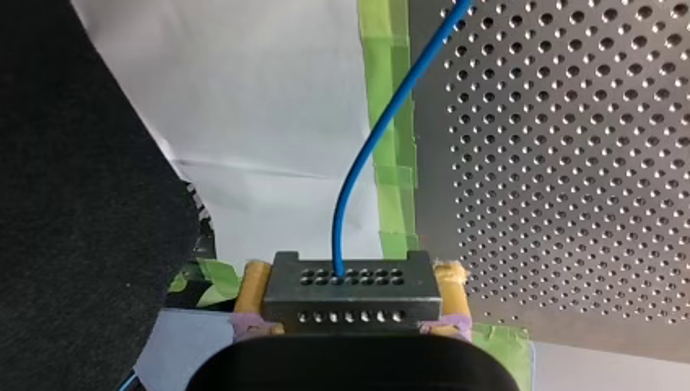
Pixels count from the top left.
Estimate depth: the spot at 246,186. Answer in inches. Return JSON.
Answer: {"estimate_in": 22.8}
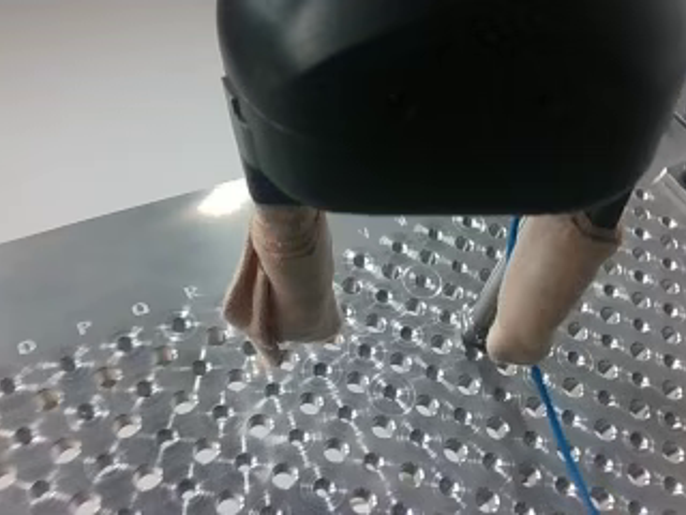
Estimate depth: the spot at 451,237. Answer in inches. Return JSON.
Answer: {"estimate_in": 11.8}
